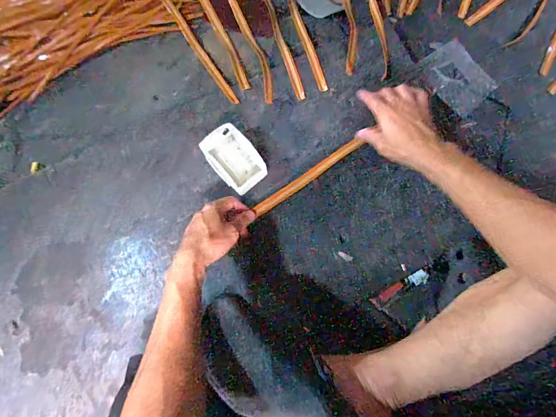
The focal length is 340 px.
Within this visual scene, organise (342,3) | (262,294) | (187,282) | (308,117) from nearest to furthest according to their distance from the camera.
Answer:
(187,282) < (262,294) < (308,117) < (342,3)

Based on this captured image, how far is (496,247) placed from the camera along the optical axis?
1.303 ft

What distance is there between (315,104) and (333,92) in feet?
0.138

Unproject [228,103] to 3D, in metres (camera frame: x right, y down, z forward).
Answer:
(-0.086, -0.186, 0.590)

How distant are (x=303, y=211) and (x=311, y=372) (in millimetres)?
232

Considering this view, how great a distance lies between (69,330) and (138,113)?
375 millimetres

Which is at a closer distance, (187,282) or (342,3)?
(187,282)

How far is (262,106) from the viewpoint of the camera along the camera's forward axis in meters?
0.588

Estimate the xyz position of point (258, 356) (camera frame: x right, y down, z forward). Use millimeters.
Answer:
(-23, 184, 442)

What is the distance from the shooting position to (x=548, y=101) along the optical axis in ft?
1.972

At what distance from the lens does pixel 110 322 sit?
0.553 meters

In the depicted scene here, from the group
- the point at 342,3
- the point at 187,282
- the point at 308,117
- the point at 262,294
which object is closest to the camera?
the point at 187,282

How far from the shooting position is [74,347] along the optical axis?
0.559m

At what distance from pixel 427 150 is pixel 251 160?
0.269m

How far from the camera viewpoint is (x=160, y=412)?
0.332 meters

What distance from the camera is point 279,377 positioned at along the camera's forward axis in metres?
0.439

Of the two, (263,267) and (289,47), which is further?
(289,47)

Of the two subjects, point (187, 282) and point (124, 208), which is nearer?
point (187, 282)

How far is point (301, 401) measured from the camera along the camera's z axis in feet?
1.416

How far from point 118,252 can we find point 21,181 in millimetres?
234

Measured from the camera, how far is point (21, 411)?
0.546 meters

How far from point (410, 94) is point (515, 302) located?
1.019ft

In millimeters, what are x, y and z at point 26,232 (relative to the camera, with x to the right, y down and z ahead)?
(-415, 38, 591)
